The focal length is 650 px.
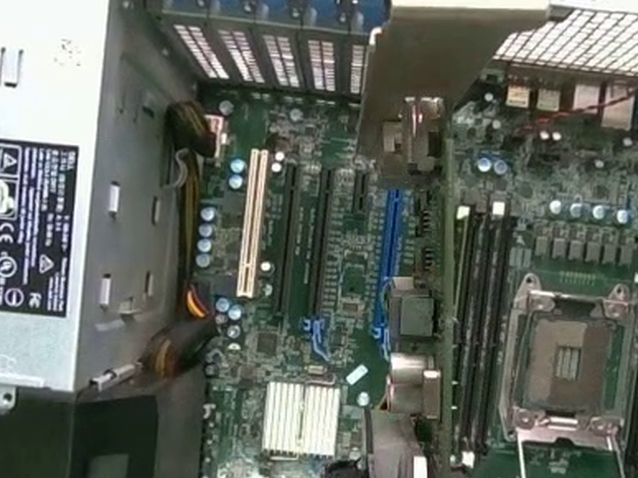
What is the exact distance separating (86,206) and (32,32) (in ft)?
0.22

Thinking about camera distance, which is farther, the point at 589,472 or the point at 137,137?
the point at 589,472

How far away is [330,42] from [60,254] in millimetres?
150

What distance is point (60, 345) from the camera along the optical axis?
0.822 feet

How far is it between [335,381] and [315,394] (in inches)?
0.56

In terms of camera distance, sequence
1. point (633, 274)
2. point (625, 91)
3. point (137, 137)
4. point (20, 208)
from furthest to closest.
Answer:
point (633, 274) → point (625, 91) → point (137, 137) → point (20, 208)

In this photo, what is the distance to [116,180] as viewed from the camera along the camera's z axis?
0.28 meters

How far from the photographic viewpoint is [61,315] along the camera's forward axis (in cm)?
25.1

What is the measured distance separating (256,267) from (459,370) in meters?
0.14

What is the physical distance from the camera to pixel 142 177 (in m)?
0.32

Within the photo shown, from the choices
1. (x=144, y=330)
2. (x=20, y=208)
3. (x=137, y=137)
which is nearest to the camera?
(x=20, y=208)

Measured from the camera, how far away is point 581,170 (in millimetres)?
389

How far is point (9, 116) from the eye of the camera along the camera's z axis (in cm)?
25.4

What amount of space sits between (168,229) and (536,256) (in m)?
0.22

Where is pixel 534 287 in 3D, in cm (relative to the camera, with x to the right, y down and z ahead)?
(13.1, 3.0, 38.6)

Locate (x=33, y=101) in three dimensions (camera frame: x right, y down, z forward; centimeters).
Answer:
(-10.7, -5.1, 25.5)

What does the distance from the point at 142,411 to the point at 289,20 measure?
0.18m

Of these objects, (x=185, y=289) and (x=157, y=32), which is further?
(x=185, y=289)

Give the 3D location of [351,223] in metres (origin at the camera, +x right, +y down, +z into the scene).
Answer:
(0.020, -0.009, 0.393)

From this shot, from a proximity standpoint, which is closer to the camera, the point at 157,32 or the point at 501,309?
the point at 157,32

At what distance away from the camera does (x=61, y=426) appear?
0.25 m

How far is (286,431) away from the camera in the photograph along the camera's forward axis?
38.2 centimetres

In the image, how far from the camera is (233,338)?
0.39m
